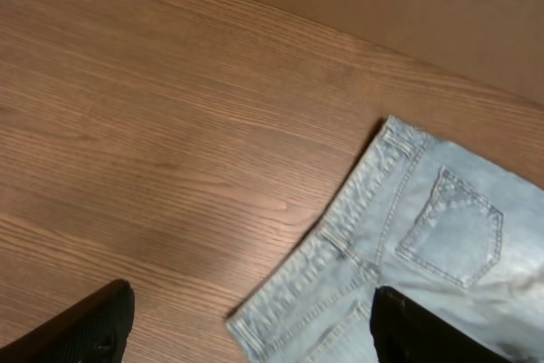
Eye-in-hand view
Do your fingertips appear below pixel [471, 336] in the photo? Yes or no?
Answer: No
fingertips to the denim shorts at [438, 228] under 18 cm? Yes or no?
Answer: No
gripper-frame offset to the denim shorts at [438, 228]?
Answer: Right by 24.2 cm / down by 17.1 cm / forward by 28.8 cm
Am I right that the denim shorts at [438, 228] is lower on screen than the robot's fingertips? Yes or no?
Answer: No
